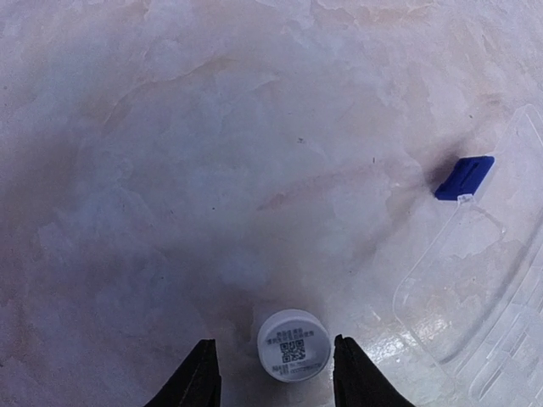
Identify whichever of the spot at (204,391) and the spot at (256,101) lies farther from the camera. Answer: The spot at (256,101) is deeper.
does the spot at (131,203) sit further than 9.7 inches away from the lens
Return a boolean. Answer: False
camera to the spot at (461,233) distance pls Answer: Depth: 4.5 inches.
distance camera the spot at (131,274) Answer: About 4.1 inches.
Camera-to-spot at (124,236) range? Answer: Maybe 4.1 inches.
